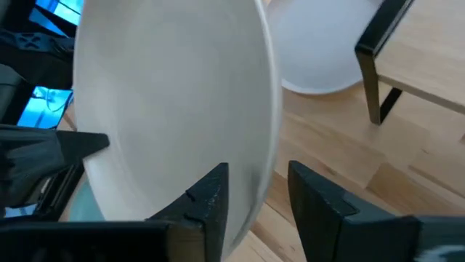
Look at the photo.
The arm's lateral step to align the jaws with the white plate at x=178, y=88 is 0.054 m to the left.
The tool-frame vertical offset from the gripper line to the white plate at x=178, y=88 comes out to 0.024 m up.
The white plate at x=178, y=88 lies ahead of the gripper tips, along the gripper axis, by 0.078 m.
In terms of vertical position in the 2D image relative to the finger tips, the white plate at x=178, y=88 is further up.
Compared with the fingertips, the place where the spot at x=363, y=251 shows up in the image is lower.
